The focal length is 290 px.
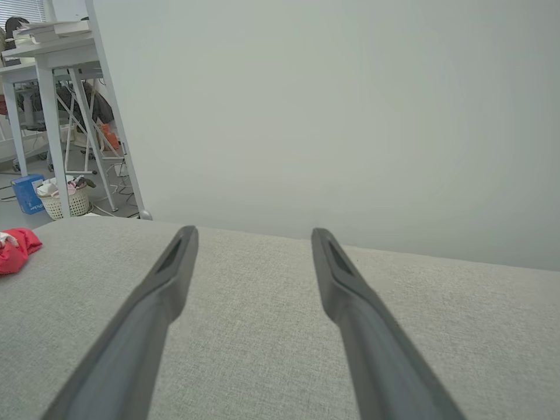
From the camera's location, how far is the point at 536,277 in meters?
0.373

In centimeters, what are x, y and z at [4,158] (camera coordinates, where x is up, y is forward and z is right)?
(47.3, 228.4, -253.3)

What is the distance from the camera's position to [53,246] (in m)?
0.437

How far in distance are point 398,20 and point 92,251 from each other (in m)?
0.601

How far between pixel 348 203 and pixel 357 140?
133mm

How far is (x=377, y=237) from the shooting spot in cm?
63.2

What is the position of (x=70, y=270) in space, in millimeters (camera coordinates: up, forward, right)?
(-86, 370, -297)

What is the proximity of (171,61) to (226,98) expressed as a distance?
0.155 meters

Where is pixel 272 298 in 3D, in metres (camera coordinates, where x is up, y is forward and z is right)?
(-0.099, 0.320, -0.009)

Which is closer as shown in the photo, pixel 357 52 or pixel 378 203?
pixel 357 52

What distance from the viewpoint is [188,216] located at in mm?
794

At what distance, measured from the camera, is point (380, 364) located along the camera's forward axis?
2.51 inches

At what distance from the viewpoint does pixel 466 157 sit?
1.707 ft

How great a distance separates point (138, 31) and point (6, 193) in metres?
1.989

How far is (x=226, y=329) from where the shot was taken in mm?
280

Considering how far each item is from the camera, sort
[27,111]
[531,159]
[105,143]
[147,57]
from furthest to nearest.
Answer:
1. [105,143]
2. [27,111]
3. [147,57]
4. [531,159]

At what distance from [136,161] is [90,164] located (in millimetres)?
1869

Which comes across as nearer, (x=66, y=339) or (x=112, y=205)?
(x=66, y=339)

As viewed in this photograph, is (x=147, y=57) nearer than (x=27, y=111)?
Yes

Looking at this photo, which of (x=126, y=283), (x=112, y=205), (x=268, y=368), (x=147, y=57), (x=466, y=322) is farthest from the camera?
(x=112, y=205)

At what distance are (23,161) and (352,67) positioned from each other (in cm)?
186.8

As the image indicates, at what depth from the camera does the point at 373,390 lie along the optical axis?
0.202 feet

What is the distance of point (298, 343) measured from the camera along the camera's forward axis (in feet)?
0.872
